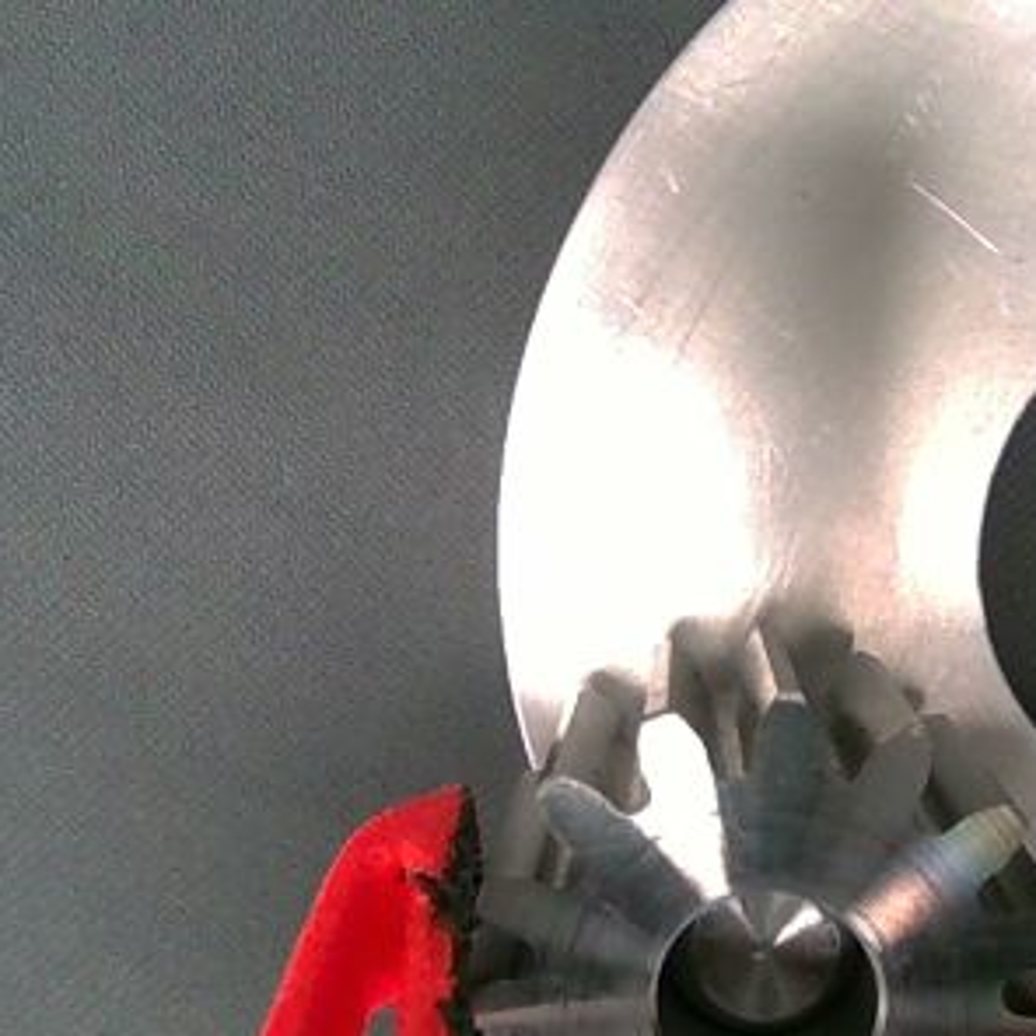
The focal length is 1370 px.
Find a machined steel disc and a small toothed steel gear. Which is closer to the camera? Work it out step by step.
Machined steel disc: at (873, 208), depth ≈ 11.6 cm
Small toothed steel gear: at (771, 978), depth ≈ 9.1 cm
Compare the depths: 9.1 < 11.6
Answer: small toothed steel gear
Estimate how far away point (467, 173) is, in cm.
12.4
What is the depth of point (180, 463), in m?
0.126
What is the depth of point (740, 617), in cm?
11.9
